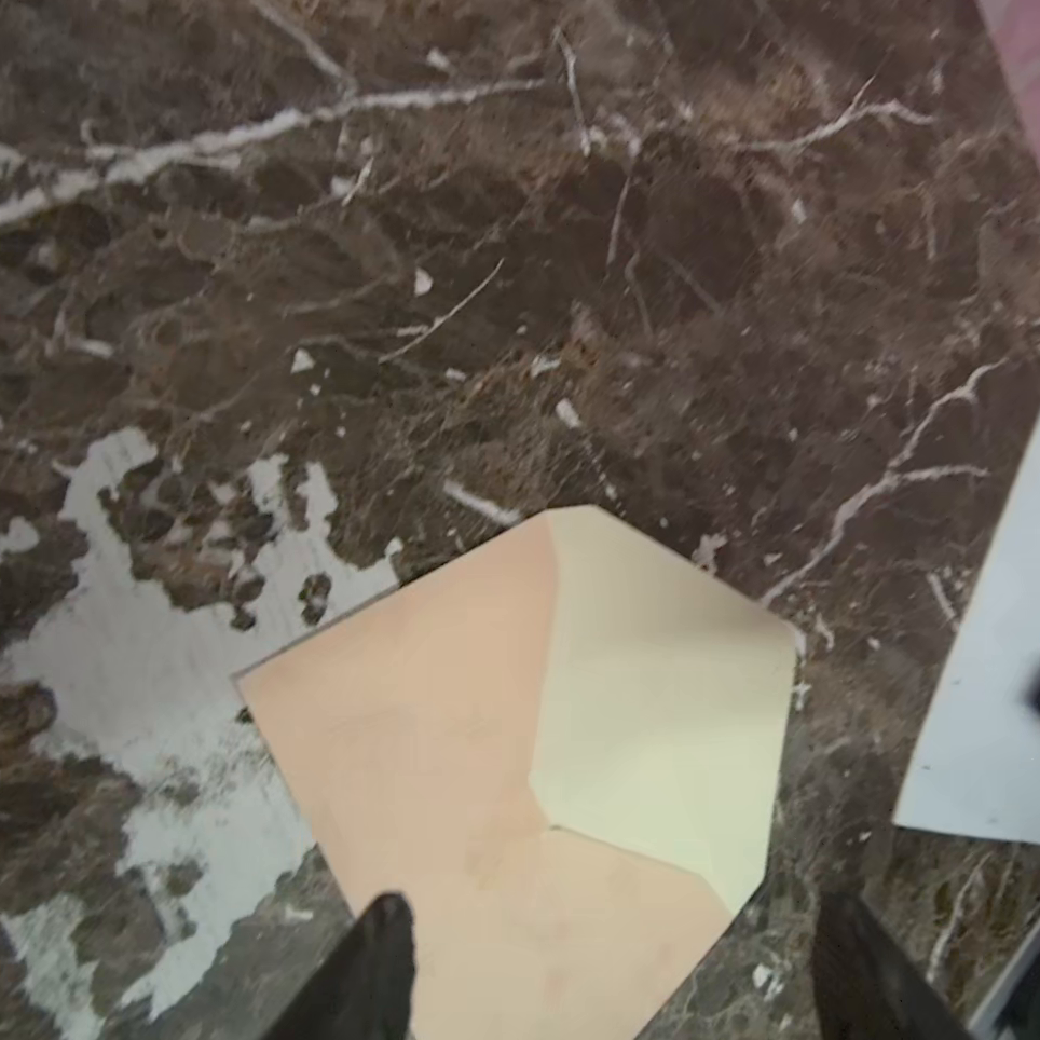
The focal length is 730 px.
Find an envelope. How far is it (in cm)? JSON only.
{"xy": [528, 733], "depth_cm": 24.5}
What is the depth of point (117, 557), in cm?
19.6
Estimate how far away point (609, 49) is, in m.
0.330
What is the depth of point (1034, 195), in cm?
52.8
